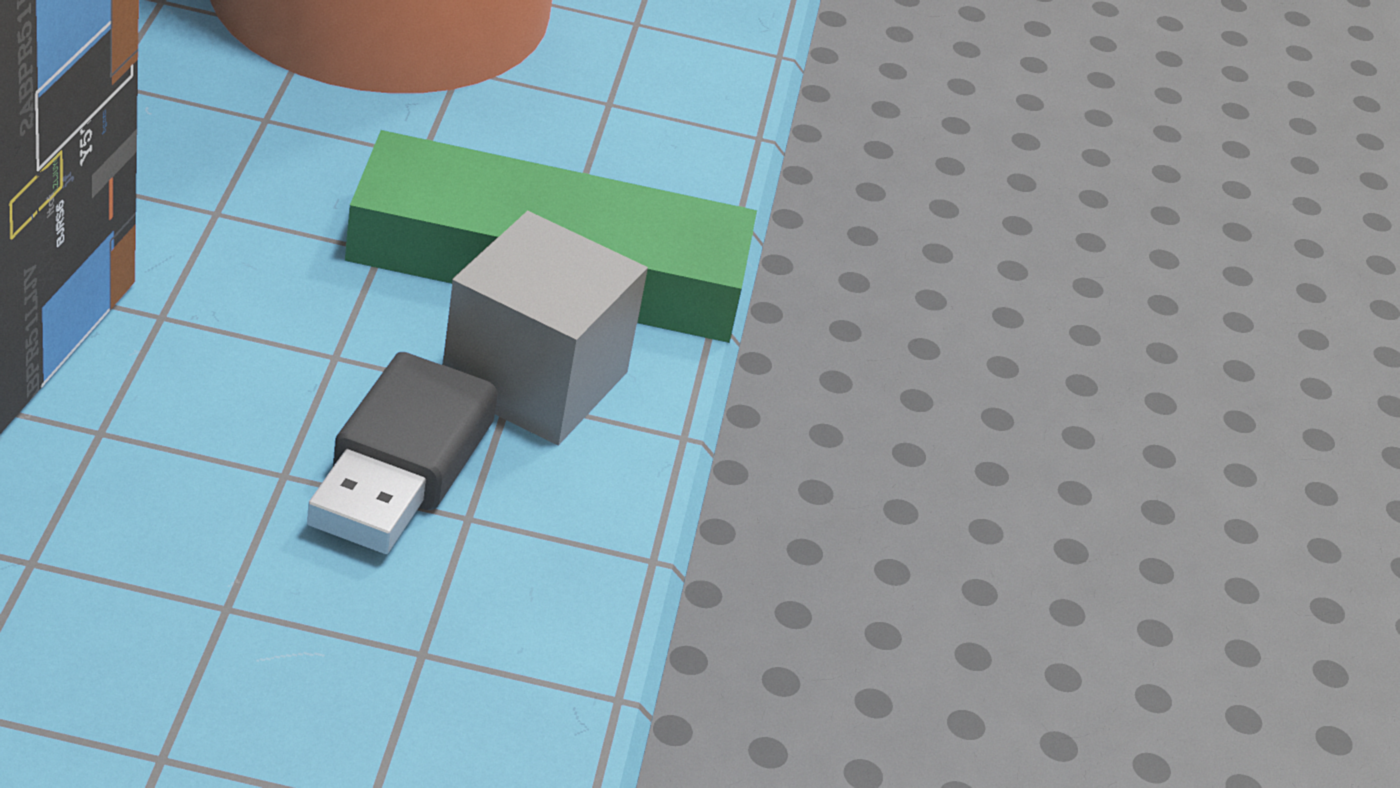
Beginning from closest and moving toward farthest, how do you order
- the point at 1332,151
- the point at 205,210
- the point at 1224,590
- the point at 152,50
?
1. the point at 205,210
2. the point at 152,50
3. the point at 1224,590
4. the point at 1332,151

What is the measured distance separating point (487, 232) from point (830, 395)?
4.258ft

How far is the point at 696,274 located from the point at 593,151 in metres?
0.047

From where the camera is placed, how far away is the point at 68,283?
34.0 centimetres

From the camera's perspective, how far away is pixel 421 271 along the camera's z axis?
375 mm

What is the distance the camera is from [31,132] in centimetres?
31.3

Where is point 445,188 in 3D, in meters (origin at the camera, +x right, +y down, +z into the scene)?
(-0.039, -0.031, 0.375)

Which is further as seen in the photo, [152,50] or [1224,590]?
[1224,590]

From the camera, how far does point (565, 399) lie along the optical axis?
0.347 m

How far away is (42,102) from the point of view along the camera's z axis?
313mm

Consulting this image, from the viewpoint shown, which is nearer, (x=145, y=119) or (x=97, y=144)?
(x=97, y=144)

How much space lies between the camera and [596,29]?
17.11 inches

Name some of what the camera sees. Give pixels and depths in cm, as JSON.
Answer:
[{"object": "plug", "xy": [401, 450], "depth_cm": 33.4}]

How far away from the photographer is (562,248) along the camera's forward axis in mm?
354

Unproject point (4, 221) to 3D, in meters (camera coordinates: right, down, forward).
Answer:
(-0.089, -0.022, 0.314)

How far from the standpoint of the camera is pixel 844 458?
1.616 m

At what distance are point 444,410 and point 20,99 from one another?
7.2 centimetres

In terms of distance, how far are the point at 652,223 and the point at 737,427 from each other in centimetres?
124.6
